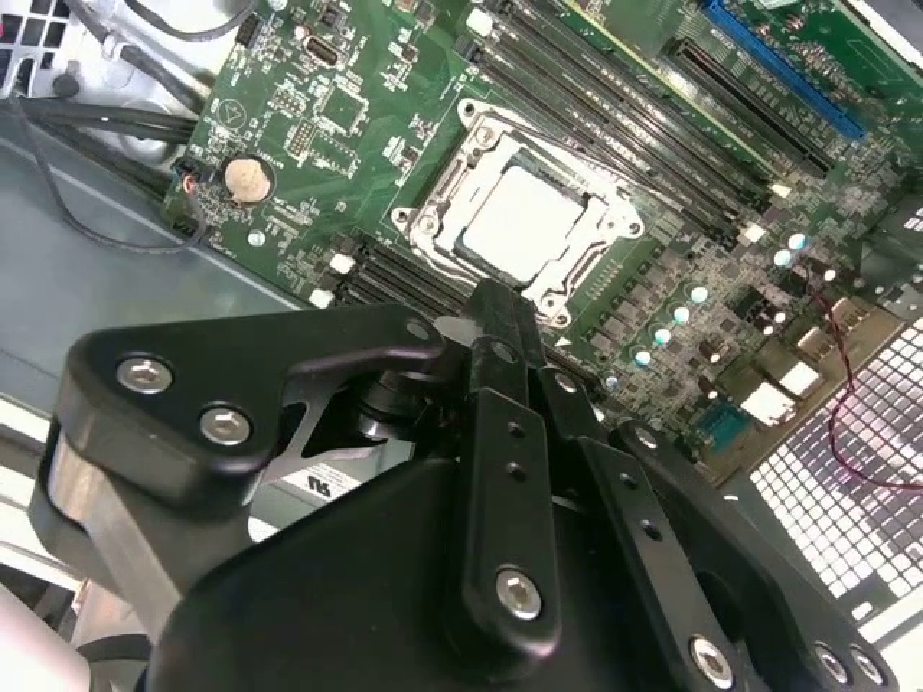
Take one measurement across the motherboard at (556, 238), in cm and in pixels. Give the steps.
Actual size: about 31.5 cm
Edge pixels: (211, 238), (863, 238)
Apparent size = 863 - 211 = 652 px
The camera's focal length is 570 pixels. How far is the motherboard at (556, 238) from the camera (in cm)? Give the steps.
Distance from the camera = focal length * actual size / apparent size = 570 * 31.5 / 652 = 27.5 cm
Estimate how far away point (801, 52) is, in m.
0.213
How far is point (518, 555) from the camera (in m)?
0.069
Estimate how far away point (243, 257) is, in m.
0.278
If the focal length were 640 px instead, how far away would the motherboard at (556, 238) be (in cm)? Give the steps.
Distance from the camera = focal length * actual size / apparent size = 640 * 31.5 / 652 = 30.9 cm
